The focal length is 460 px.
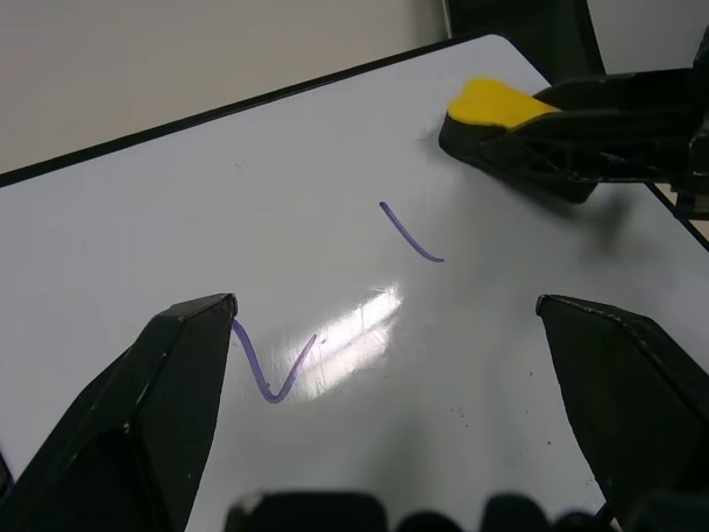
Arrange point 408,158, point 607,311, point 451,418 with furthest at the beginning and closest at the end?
1. point 408,158
2. point 451,418
3. point 607,311

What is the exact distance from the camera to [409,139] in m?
0.218

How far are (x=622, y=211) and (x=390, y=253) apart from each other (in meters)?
0.126

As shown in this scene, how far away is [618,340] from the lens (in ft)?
0.251

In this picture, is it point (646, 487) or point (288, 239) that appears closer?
point (646, 487)

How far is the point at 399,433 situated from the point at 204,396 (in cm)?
8.4

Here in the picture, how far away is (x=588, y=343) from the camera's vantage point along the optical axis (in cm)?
8.6

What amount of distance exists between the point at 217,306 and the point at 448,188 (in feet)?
0.477

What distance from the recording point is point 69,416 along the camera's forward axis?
6.0cm

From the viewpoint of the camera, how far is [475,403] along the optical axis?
0.523ft

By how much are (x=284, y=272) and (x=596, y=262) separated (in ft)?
0.471

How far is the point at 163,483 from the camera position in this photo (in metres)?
0.065

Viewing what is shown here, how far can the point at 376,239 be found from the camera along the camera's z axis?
18.9cm

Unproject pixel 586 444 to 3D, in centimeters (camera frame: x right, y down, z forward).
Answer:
(4.3, 3.3, 8.5)

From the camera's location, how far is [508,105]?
19.7 centimetres

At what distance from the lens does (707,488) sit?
0.061m

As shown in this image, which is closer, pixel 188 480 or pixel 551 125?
pixel 188 480

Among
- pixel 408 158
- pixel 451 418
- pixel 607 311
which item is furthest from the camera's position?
pixel 408 158

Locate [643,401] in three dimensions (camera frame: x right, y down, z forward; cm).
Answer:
(4.5, 2.1, 7.1)

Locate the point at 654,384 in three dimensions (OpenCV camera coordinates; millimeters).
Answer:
(45, 18, 69)

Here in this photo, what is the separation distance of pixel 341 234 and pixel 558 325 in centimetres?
10.3

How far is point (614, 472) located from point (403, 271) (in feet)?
0.375

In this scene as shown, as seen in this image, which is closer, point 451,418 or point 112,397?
point 112,397
